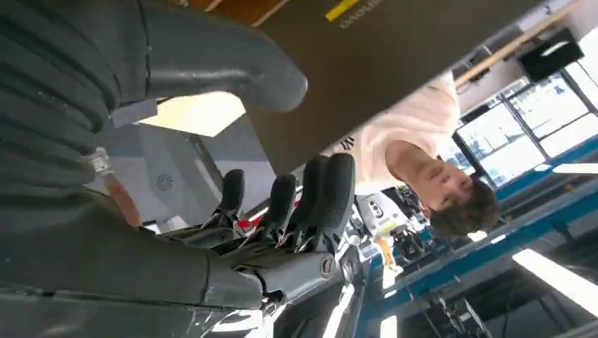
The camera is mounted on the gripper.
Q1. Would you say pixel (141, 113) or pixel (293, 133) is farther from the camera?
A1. pixel (141, 113)

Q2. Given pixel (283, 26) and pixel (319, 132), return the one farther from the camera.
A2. pixel (283, 26)

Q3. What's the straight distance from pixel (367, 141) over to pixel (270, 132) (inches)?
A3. 25.7 inches

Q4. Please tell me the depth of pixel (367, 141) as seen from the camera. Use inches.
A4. 37.3 inches

